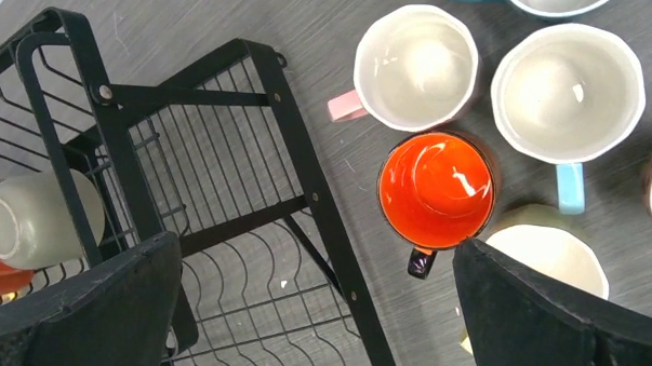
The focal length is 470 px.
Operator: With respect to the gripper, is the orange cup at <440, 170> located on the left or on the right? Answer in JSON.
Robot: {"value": "right"}
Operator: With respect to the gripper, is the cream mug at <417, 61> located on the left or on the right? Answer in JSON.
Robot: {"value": "right"}
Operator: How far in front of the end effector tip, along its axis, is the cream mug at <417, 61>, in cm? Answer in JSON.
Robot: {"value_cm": 18.3}
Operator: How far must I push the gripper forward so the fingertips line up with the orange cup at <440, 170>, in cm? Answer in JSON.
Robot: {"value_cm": 16.2}
